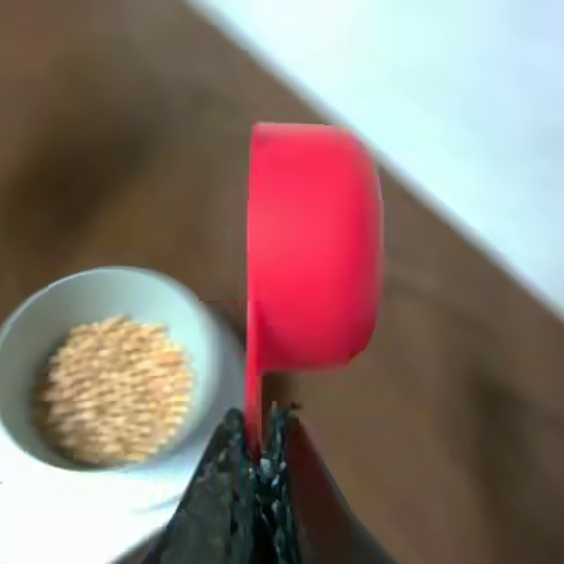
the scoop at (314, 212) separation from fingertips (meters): 0.05
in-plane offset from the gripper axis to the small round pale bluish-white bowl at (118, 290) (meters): 0.08 to the left, 0.07 down
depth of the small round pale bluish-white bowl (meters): 0.32
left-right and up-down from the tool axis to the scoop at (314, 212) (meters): 0.01 to the right, 0.04 up
